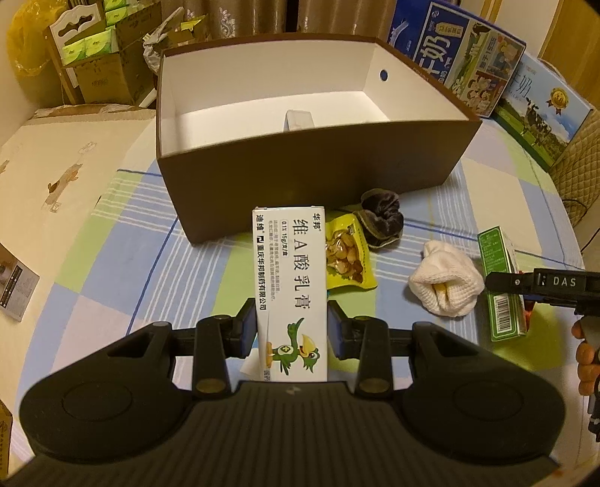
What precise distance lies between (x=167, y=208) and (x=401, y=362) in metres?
0.29

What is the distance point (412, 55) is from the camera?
1.180 feet

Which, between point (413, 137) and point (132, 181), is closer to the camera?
point (413, 137)

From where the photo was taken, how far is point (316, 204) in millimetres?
286

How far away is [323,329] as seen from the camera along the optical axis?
0.446 feet

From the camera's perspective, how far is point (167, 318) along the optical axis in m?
0.23

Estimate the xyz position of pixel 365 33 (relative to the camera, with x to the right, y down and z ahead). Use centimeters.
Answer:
(37.2, -105.4, 112.4)

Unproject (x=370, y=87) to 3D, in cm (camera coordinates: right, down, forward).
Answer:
(13.7, -27.0, 43.6)

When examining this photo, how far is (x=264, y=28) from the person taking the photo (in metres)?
1.19

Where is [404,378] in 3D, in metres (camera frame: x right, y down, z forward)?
(0.098, 0.125, 0.210)

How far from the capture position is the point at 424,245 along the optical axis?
28.1 cm

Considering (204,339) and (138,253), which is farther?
(138,253)

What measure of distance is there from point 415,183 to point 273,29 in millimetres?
1355

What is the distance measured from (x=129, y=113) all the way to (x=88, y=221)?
800 mm

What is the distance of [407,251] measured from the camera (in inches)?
11.40

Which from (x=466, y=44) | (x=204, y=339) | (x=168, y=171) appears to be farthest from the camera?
(x=466, y=44)

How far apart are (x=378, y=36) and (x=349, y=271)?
144.6 cm

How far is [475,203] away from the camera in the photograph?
340mm

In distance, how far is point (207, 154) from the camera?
0.597ft

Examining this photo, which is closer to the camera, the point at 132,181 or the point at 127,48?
the point at 132,181

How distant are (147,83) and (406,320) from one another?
126.7 centimetres

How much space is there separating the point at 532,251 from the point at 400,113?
30.2 cm

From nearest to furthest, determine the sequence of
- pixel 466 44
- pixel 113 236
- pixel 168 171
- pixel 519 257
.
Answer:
pixel 168 171
pixel 113 236
pixel 519 257
pixel 466 44
